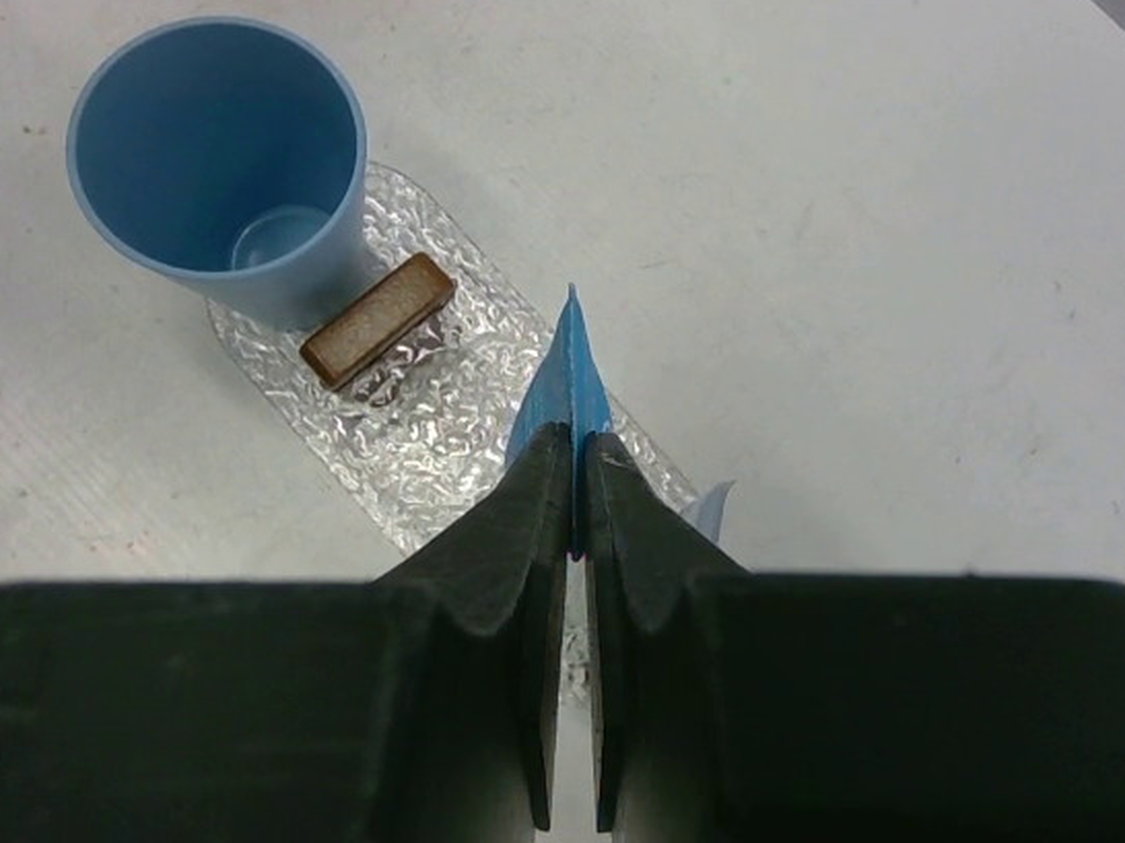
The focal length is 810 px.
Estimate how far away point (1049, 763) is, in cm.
2.9
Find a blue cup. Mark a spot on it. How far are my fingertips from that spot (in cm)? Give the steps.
Where the fingertips would meet: pixel (575, 449), depth ≈ 14.9 cm
Blue cup: pixel (217, 135), depth ≈ 30.0 cm
Ahead = object depth - fingertip depth = 30.0 - 14.9 = 15.1 cm
Right of the fingertips ≈ -13.6 cm
Down from the fingertips ≈ -9.8 cm
Total distance = sqrt(ahead^2 + right^2 + down^2) = sqrt(15.1^2 + (-13.6)^2 + (-9.8)^2) = 22.6 cm
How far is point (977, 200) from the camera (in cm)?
44.2
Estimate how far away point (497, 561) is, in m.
0.09
